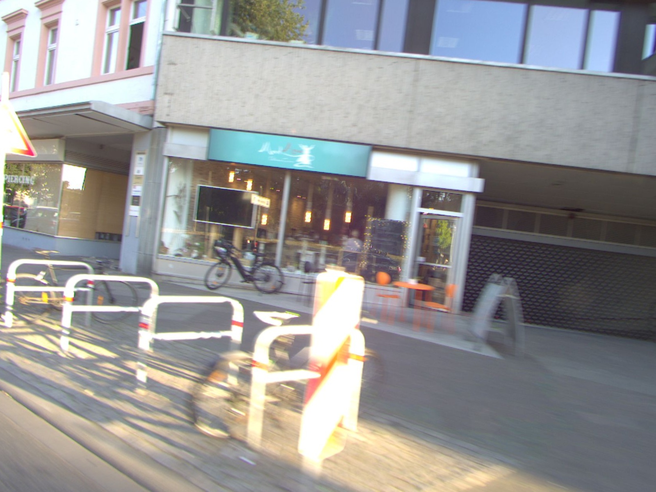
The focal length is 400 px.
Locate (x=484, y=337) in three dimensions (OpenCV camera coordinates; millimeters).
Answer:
(2430, 1371, 6163)

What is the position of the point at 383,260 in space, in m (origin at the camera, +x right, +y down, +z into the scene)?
(1.30, 0.32, 9.35)

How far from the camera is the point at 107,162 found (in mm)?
13477

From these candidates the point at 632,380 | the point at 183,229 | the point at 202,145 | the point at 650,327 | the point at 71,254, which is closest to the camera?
the point at 632,380

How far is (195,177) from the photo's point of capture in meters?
10.6

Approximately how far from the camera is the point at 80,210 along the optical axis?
13.2 metres

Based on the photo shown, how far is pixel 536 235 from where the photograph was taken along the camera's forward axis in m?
11.5

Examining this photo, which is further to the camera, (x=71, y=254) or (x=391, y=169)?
(x=71, y=254)

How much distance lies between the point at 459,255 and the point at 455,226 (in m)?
1.50

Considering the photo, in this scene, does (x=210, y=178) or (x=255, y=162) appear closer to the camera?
(x=255, y=162)

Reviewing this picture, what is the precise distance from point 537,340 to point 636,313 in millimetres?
9650

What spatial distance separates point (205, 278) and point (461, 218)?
6.16 meters

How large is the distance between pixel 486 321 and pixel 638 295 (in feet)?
37.8

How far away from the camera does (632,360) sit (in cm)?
659

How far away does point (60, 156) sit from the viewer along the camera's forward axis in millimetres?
12679

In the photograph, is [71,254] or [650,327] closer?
[650,327]

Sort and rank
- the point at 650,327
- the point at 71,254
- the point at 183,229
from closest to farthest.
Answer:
the point at 183,229
the point at 650,327
the point at 71,254

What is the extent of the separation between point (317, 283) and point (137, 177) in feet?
17.7

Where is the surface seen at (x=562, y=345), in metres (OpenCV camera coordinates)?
(4.29, 1.76, 7.16)

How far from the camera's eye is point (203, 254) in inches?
398

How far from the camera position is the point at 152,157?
407 inches

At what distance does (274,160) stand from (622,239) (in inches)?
394

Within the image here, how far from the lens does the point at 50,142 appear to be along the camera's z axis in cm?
1286
